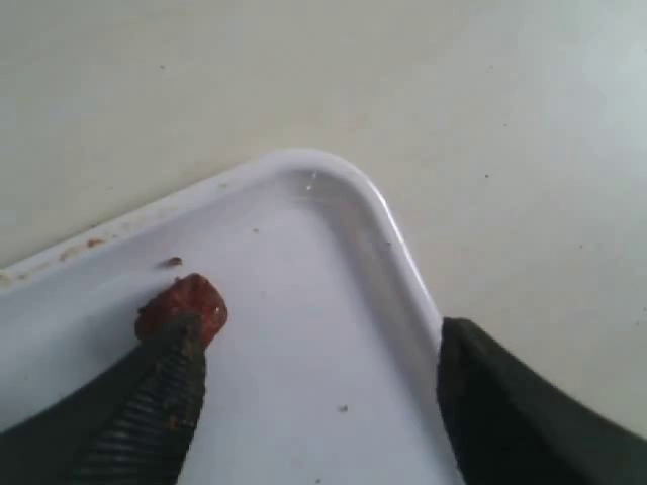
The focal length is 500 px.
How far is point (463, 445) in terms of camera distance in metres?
0.103

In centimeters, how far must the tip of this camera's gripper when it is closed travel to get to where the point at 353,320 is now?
5.0

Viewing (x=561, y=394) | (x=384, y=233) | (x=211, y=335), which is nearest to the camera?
(x=561, y=394)

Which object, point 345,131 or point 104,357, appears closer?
point 104,357

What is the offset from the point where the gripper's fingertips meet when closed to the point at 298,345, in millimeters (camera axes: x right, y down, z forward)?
(-9, 10, 45)

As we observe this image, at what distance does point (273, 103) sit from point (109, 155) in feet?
0.177

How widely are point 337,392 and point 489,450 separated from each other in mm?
82

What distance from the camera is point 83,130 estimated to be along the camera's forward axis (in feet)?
0.502

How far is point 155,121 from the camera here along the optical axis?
6.21 inches

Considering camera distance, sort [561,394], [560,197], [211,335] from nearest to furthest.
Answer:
[561,394] < [211,335] < [560,197]

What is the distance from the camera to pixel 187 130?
0.160 metres

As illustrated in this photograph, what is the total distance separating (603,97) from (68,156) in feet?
0.632

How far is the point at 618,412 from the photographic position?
0.194 m

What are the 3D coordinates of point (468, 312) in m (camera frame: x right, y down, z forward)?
(0.053, 0.034, 0.181)

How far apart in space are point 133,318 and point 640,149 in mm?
197

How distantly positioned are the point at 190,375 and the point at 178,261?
0.186ft

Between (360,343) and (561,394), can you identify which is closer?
(561,394)

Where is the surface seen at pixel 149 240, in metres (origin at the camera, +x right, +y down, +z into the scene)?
(-0.052, 0.006, 0.151)

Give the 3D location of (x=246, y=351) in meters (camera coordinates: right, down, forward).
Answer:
(-0.024, 0.042, 0.161)

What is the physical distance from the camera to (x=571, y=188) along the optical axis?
191 mm

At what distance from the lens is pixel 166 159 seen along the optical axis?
0.158 metres

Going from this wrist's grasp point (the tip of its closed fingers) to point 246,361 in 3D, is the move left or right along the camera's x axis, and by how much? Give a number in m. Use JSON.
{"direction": "left", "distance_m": 0.026}

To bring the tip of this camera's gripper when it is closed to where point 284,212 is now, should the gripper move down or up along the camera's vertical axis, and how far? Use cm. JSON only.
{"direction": "up", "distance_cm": 3.4}

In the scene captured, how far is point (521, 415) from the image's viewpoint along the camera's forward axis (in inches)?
3.07

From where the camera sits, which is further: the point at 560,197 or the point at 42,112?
the point at 560,197

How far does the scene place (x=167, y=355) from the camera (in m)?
0.094

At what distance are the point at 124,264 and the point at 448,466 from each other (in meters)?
0.129
